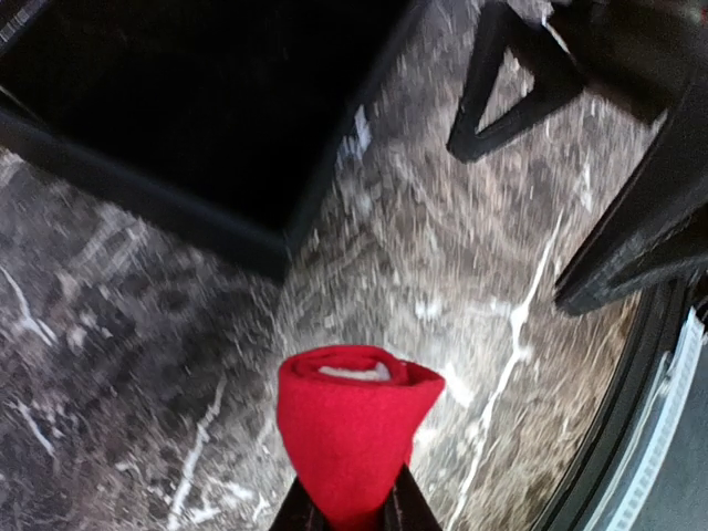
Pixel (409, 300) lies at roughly 234 millimeters from the camera.
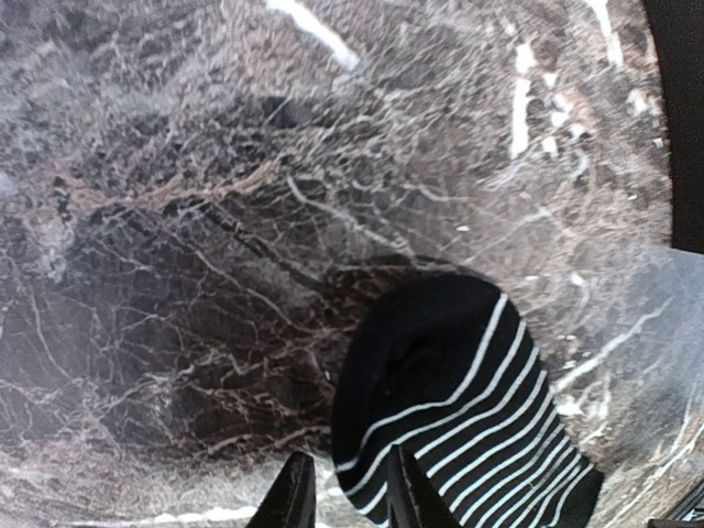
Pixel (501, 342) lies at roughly 110 millimeters from the camera.
